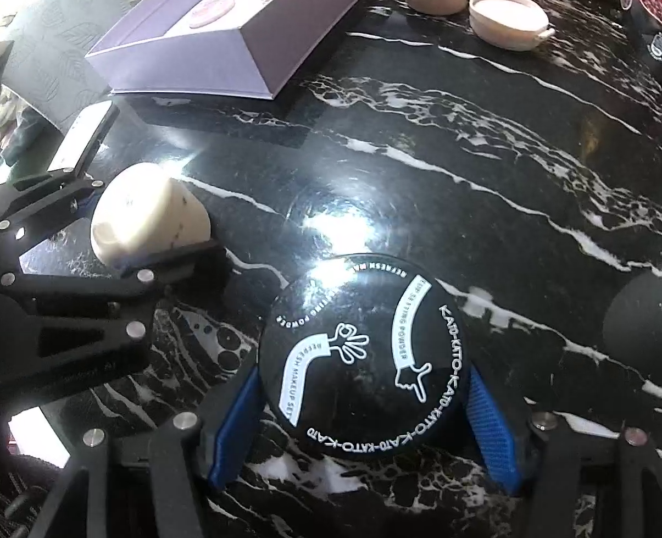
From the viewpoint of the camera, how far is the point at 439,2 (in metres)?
0.182

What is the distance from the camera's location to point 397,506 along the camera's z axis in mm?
115

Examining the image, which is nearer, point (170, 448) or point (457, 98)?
point (170, 448)

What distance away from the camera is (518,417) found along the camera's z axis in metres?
0.072

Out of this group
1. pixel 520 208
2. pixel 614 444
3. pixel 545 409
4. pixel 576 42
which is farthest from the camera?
pixel 576 42

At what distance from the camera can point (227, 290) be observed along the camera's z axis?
163 millimetres

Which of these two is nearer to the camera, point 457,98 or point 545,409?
point 545,409

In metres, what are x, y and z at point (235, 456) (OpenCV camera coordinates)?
(-0.027, 0.050, 0.079)

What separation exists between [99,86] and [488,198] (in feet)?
1.447

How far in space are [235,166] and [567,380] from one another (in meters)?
0.205

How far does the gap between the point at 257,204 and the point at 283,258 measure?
3.6 cm

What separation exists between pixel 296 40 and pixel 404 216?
0.145 meters

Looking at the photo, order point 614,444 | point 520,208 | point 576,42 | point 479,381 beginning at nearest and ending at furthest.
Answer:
point 614,444 → point 479,381 → point 520,208 → point 576,42

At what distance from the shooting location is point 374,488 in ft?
0.395

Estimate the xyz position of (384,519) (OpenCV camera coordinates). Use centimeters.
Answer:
(2.0, 10.8, 11.5)

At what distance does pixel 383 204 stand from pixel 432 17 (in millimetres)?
174

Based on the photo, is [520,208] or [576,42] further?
[576,42]

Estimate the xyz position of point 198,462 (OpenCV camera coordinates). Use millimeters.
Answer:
(-33, 46, 66)

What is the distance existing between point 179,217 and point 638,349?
0.225m

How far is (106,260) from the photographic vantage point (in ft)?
0.432

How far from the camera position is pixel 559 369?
0.380 feet

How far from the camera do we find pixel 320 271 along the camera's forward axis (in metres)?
0.114

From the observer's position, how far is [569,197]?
0.446ft
